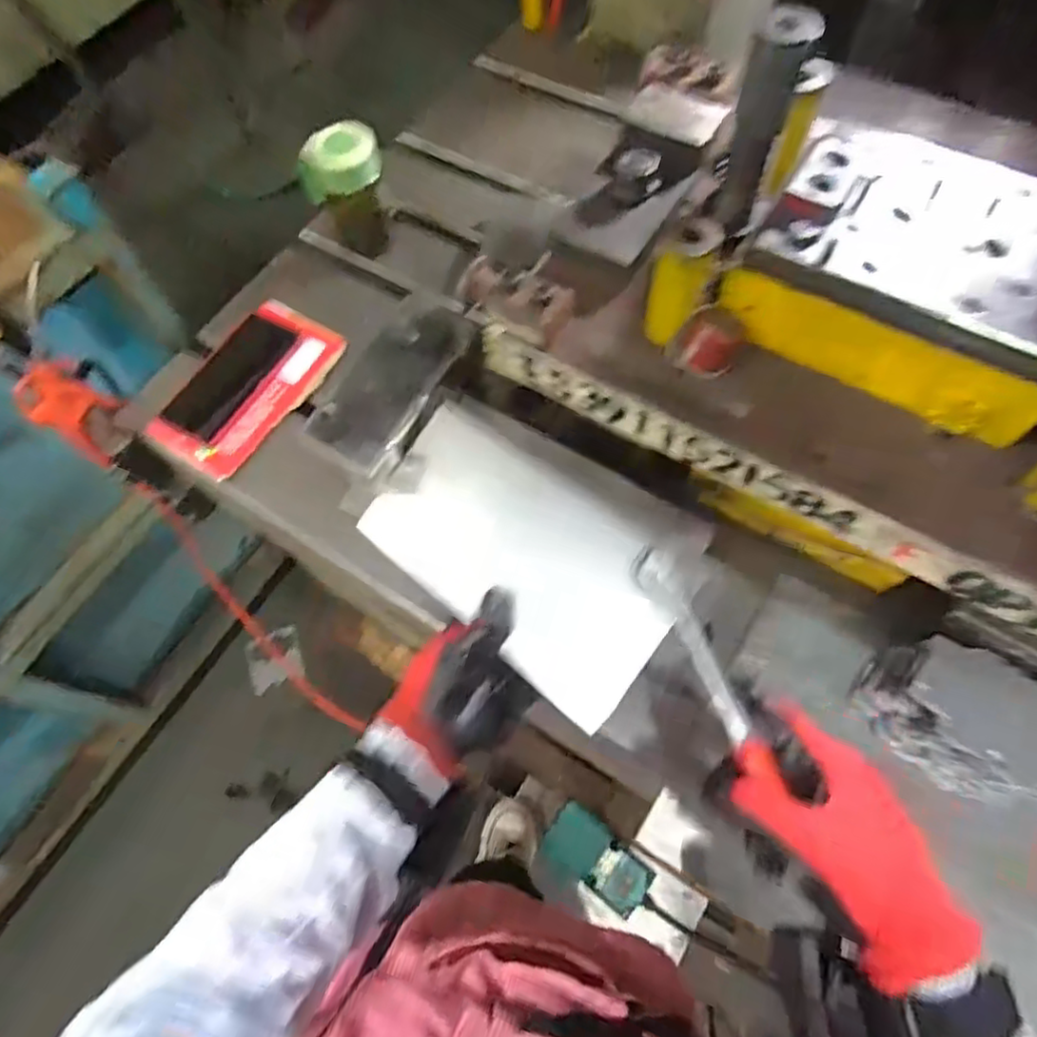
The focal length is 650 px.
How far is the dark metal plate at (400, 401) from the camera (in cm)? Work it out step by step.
Edge pixels: (453, 310), (338, 464)
True span ≈ 15.8 cm
Span in the image = sqrt((453 - 338)^2 + (464 - 310)^2) = 192 px
Distance = focal length * true span / span in the image = 650 * 15.8 / 192 = 53.5 cm
